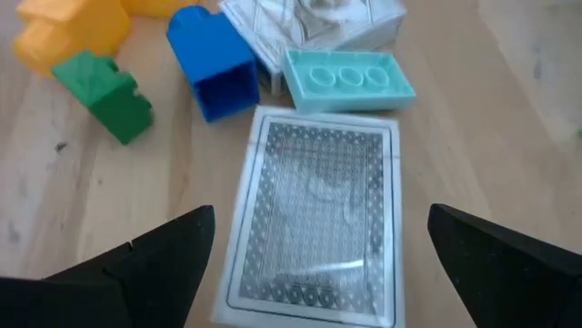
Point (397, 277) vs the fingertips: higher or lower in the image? Lower
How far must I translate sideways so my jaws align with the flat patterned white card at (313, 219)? Left 0.1 in
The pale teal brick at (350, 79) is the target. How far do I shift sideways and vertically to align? Right 0.7 in / up 1.7 in
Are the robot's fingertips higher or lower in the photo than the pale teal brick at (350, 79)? Lower
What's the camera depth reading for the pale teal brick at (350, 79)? 5.9 in
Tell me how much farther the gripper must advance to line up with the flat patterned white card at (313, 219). 0.2 in
